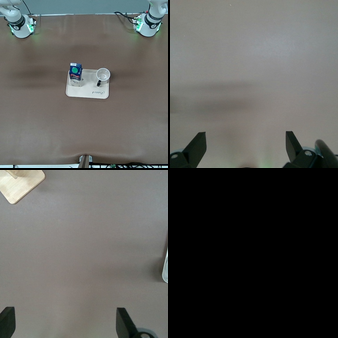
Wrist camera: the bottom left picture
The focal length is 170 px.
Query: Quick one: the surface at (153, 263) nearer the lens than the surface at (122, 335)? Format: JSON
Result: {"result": false}
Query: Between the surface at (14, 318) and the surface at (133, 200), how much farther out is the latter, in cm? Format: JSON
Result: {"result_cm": 45.3}
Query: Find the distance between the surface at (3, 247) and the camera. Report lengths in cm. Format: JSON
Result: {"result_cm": 63.8}
